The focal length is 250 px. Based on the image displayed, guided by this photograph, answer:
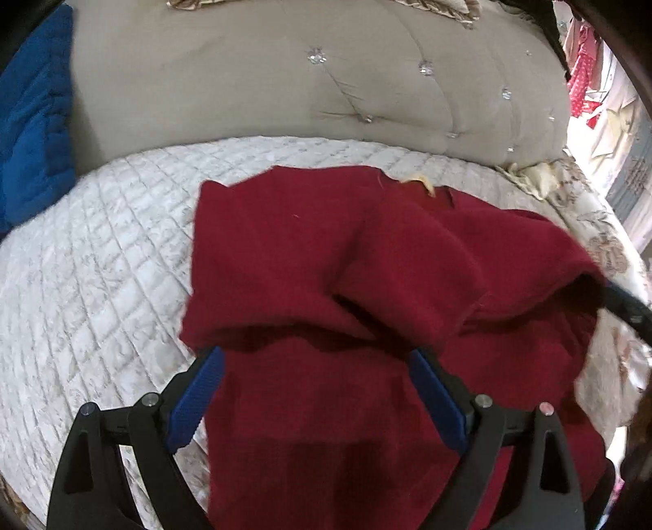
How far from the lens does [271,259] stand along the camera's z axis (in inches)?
6.42

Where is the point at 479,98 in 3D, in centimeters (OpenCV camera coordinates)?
(25.7, -28.3, 24.9)

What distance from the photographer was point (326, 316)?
135 mm

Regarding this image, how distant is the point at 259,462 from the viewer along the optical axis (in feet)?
0.344

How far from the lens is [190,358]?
147 millimetres

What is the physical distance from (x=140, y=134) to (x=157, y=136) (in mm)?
36

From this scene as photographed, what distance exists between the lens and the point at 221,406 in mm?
122

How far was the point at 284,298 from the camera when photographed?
0.138m

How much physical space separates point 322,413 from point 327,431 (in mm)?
11

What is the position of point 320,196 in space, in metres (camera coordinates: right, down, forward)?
(0.005, -0.072, 0.212)

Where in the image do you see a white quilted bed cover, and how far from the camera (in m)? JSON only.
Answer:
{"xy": [101, 265], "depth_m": 0.179}

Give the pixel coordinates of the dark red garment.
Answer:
(346, 293)

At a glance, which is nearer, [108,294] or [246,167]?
[108,294]

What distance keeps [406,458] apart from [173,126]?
18.74 inches

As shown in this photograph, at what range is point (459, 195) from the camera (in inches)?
9.69

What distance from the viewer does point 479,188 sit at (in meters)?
0.290

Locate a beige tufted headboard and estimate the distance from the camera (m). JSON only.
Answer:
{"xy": [285, 80], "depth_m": 0.258}

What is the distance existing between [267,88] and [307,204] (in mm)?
216

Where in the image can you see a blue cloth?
(32,122)

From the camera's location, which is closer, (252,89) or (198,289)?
(198,289)
